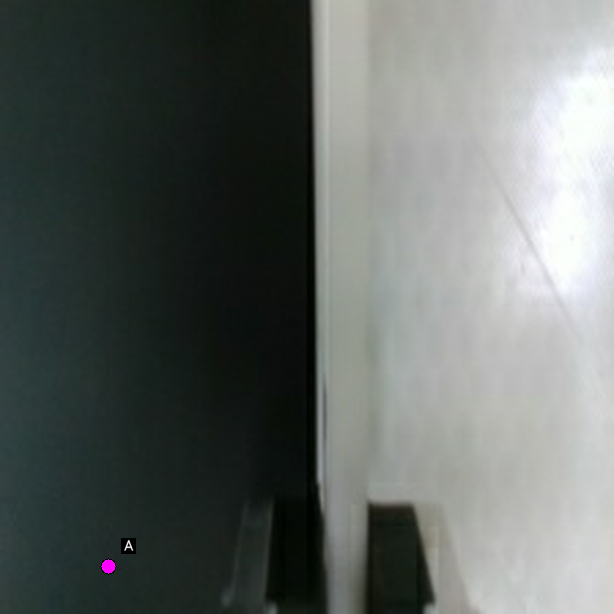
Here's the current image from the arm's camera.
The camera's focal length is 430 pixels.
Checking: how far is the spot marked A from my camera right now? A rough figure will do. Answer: about 120 mm
